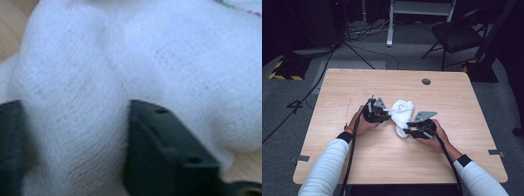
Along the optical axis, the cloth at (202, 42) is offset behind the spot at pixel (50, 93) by 27 mm.
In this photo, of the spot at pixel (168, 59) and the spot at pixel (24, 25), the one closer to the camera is the spot at pixel (168, 59).
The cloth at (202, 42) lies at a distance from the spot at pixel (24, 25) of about 83 mm.
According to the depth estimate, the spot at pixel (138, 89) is 102 mm from the camera.
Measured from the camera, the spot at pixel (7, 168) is 65 mm away.
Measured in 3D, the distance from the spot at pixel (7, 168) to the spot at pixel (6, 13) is 117 mm.
